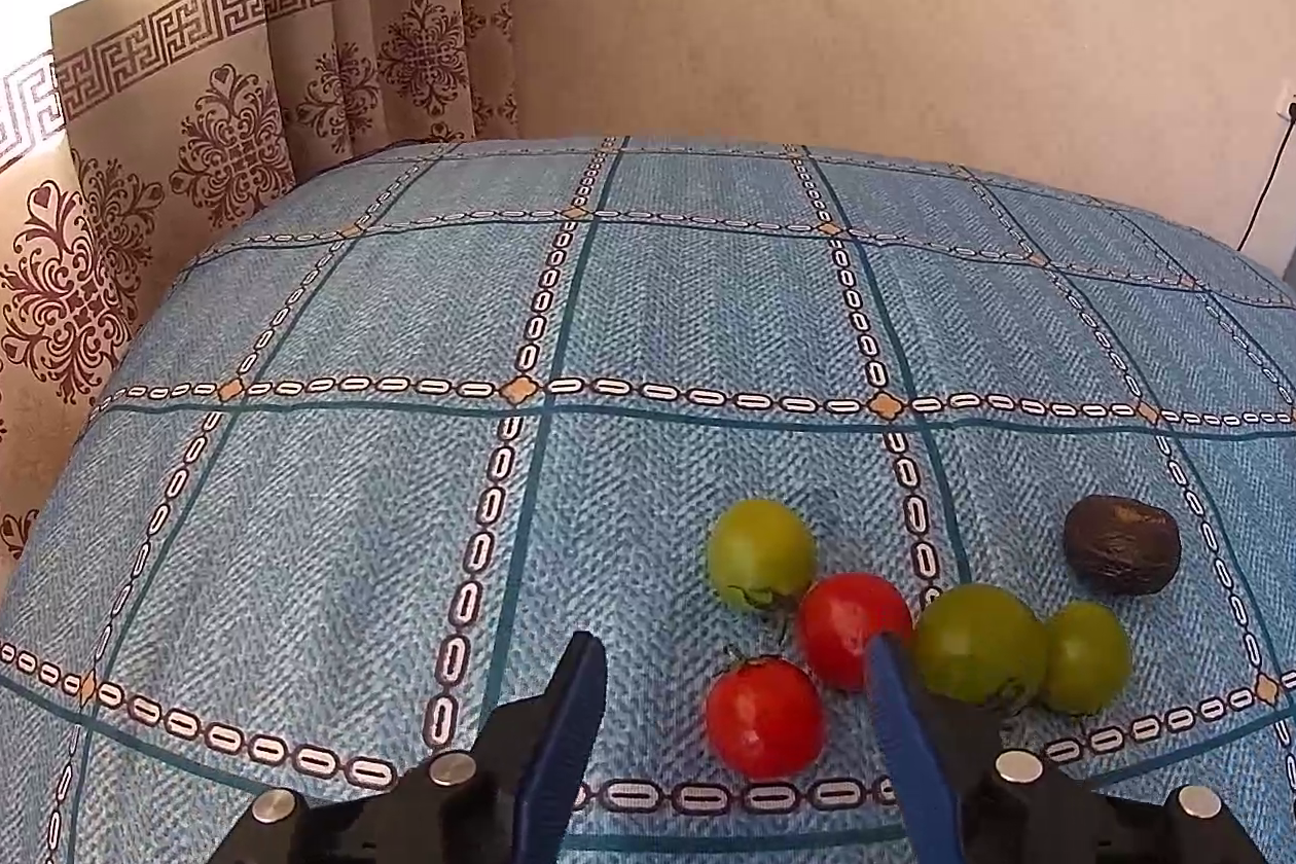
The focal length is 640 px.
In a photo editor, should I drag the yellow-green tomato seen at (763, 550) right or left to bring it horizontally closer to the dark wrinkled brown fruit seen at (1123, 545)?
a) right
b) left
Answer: a)
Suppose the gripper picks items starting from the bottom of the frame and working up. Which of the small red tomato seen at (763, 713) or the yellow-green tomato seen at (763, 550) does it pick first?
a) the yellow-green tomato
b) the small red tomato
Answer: b)
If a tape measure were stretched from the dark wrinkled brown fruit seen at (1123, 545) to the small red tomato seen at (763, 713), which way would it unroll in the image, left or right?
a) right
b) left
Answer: b)
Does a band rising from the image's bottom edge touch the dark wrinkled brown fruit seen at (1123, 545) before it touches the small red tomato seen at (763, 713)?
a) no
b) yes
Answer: a)
